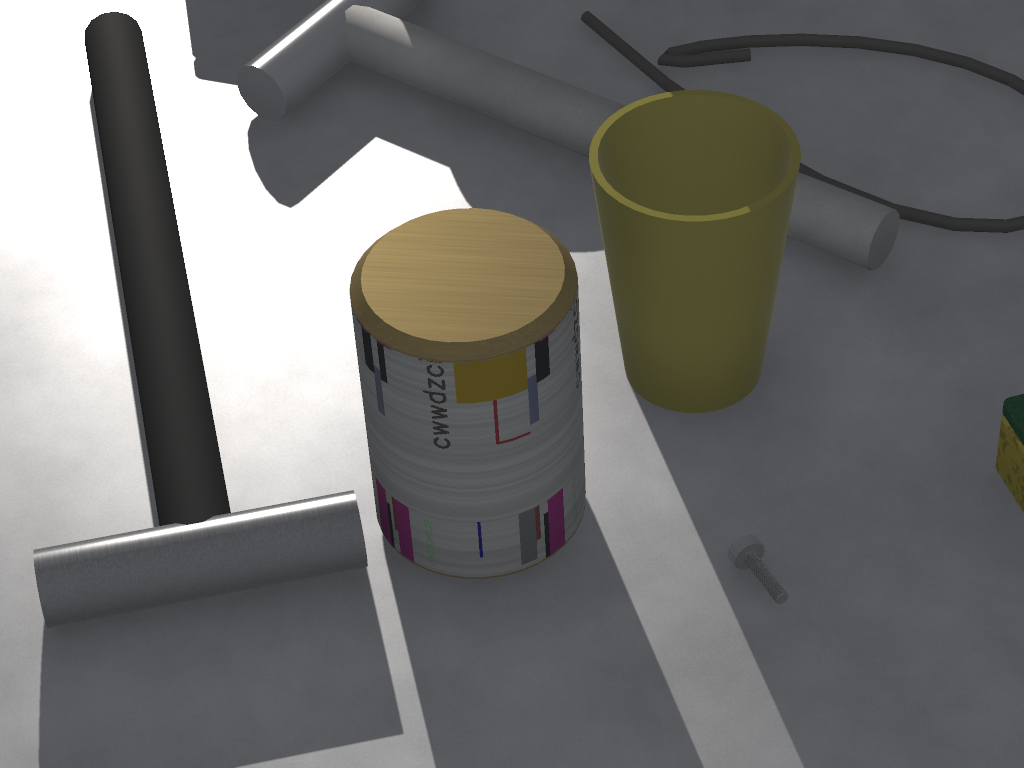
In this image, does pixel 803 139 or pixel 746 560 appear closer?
pixel 746 560

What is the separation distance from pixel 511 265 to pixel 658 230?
62 millimetres

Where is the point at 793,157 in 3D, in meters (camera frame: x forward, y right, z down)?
(0.847, 0.097, -0.078)

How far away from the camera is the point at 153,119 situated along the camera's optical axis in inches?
39.88

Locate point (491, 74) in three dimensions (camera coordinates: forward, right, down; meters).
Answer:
(1.017, -0.008, -0.128)

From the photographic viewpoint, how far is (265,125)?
1.039 metres

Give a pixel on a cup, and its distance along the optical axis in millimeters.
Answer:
[694,265], 841 millimeters

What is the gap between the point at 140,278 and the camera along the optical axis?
0.933 metres

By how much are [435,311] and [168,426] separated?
0.138m

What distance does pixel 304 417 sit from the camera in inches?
35.80

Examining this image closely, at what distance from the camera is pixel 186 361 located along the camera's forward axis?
90.0 centimetres

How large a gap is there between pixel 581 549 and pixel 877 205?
0.193 metres

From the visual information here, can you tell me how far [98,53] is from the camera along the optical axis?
104.2 cm

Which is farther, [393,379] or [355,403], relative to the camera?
[355,403]

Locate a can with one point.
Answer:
[472, 390]

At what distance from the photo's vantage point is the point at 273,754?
0.797 m

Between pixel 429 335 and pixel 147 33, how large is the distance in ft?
1.218

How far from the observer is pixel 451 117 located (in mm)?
1037

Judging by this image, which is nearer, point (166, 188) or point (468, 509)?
point (468, 509)
